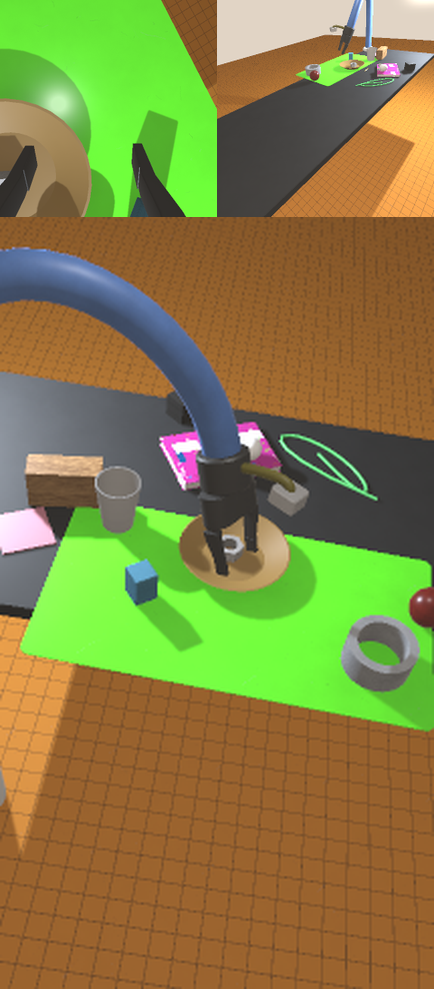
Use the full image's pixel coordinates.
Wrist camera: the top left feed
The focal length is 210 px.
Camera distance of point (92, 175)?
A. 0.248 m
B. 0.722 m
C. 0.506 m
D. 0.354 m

A

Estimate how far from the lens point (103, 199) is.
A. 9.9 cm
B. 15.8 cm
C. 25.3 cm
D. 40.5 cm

C

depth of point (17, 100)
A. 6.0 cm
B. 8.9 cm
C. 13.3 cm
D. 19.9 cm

D

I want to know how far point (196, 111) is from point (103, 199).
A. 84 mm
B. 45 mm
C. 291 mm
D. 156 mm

D

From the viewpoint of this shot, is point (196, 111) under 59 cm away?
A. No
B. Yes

B

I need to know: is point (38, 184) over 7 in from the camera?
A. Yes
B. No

A

